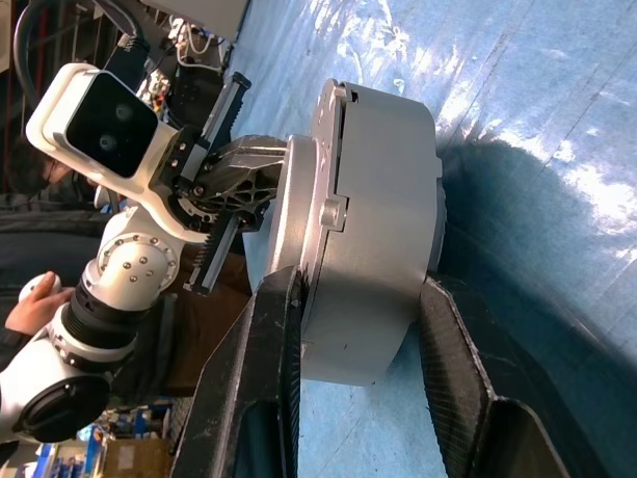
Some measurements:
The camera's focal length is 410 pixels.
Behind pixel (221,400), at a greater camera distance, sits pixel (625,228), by 2 cm.
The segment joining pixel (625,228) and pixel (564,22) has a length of 6 cm.
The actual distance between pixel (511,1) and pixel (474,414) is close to 12 cm.
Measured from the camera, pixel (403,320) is 9 cm away.
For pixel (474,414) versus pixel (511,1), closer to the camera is pixel (474,414).
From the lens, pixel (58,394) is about 29 cm away.
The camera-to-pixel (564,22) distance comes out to 10 cm.
